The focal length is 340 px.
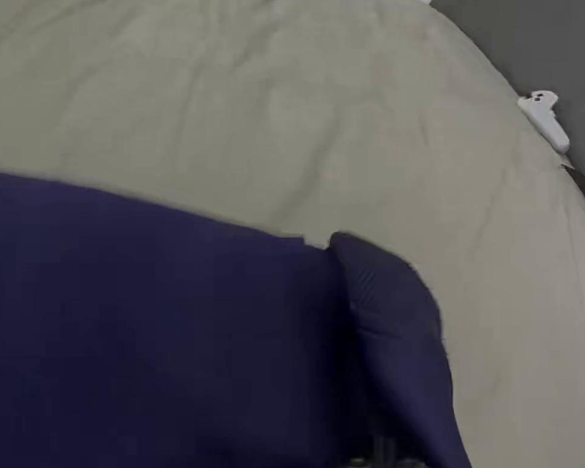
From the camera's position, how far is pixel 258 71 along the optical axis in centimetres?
24.2

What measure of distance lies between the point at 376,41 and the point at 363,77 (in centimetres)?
12.3

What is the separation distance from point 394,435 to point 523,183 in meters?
0.287

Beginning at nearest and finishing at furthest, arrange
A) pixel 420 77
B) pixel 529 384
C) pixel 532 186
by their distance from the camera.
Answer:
pixel 529 384, pixel 532 186, pixel 420 77

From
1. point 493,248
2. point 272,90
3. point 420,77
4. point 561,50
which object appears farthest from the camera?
point 561,50

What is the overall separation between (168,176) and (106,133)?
0.051 meters

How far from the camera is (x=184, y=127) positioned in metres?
0.186

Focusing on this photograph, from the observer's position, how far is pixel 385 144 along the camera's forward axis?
0.750ft

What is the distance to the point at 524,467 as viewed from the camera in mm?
110

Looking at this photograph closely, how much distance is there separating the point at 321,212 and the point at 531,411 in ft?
0.512

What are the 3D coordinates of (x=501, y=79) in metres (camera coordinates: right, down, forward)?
(0.348, -0.300, 0.505)

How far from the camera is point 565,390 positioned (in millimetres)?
144

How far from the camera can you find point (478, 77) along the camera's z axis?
44.0cm

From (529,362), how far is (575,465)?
72 millimetres

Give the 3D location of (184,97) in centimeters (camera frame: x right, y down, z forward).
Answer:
(-7.0, -8.5, 20.2)

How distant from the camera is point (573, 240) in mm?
248

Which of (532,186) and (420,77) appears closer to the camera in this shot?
(532,186)

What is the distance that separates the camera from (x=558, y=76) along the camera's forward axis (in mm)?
421

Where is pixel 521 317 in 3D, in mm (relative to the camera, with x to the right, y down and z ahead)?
(137, 47, 169)

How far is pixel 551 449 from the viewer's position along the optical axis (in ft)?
0.387

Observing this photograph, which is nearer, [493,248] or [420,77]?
[493,248]

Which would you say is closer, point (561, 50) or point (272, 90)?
point (272, 90)

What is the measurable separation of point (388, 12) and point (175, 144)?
49.8cm
